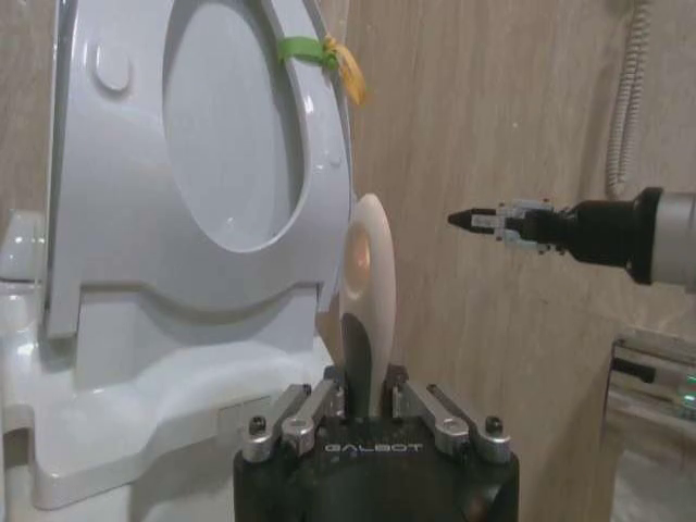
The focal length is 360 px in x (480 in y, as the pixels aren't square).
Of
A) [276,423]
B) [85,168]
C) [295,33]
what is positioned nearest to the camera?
[276,423]

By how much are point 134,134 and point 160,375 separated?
0.689ft

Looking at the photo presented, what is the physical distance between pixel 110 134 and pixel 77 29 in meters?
0.074

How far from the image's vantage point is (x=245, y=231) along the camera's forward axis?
51.0cm

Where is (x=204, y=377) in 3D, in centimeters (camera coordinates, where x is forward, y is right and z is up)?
(45.5, -18.9, -10.8)

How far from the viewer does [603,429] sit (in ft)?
1.907

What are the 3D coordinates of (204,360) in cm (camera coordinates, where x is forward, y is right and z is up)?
(46.8, -19.5, -9.4)

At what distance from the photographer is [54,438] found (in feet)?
1.095

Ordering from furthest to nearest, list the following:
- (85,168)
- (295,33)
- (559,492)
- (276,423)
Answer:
(559,492)
(295,33)
(85,168)
(276,423)

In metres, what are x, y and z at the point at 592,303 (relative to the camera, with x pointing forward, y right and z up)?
(0.617, 0.421, -0.050)

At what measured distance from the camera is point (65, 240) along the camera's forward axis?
0.328 metres

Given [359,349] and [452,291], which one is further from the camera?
[452,291]

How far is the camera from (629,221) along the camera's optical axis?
33.2cm

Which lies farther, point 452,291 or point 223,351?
point 452,291

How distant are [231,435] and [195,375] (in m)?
0.078

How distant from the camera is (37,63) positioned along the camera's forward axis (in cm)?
57.2

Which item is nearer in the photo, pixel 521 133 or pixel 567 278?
pixel 567 278

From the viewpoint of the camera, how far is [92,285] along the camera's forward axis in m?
0.359

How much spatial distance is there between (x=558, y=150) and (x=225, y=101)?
0.590 metres

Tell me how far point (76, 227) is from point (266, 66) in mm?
311

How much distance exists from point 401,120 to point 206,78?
511 millimetres

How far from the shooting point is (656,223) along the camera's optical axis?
0.321 meters

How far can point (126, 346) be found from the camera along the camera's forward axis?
0.393 metres
